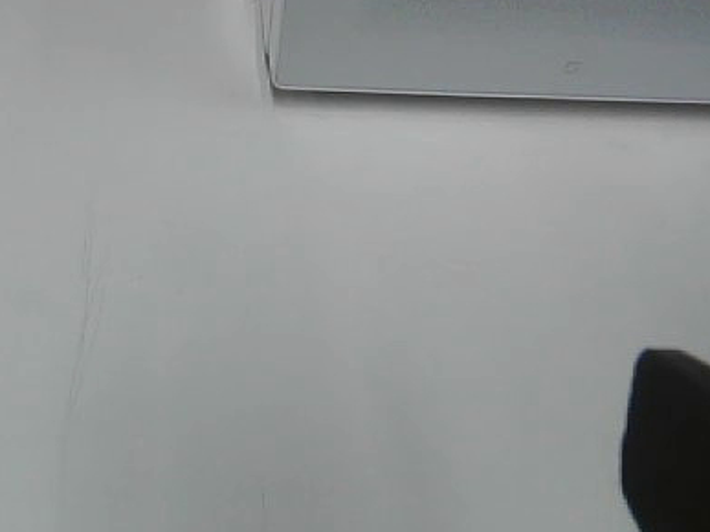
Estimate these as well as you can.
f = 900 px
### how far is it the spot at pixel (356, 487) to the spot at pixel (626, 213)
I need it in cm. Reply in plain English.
The 3D distance between the spot at pixel (356, 487) and the spot at pixel (626, 213) comes to 22.1 centimeters.

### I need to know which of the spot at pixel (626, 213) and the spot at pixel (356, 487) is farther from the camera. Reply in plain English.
Comparing the spot at pixel (356, 487) and the spot at pixel (626, 213), the more distant object is the spot at pixel (626, 213).

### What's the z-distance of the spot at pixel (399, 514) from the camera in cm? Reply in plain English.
Relative to the camera, the spot at pixel (399, 514) sits at a depth of 38.1 centimeters.

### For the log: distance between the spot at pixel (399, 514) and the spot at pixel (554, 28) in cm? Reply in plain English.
The distance of the spot at pixel (399, 514) from the spot at pixel (554, 28) is about 26.6 centimeters.

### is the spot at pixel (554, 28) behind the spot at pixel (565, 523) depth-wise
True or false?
true

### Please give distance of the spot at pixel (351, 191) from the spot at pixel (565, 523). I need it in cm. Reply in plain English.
The vector from the spot at pixel (351, 191) to the spot at pixel (565, 523) has a length of 19.6 centimeters.

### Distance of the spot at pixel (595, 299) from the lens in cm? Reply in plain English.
The distance from the camera to the spot at pixel (595, 299) is 46.0 centimeters.

